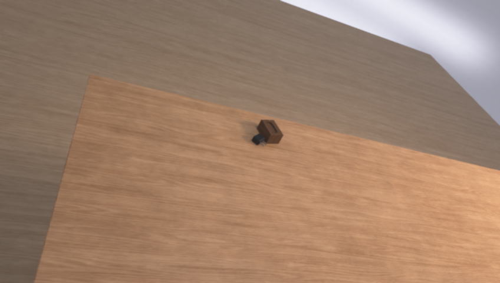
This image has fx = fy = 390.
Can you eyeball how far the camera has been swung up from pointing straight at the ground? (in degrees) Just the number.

55

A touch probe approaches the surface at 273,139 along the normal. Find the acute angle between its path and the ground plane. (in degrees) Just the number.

0

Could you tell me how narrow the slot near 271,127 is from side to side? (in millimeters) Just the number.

24

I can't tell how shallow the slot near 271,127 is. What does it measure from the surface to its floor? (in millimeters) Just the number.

5

